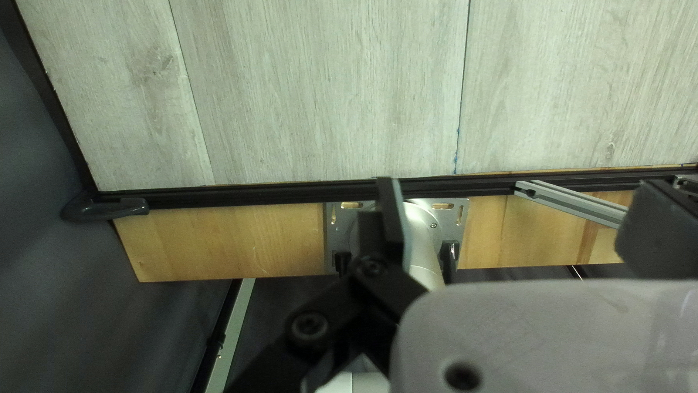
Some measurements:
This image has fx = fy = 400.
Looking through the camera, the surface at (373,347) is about 11.0 cm away.
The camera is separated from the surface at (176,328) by 66.3 cm.
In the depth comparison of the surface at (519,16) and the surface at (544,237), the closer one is the surface at (519,16).
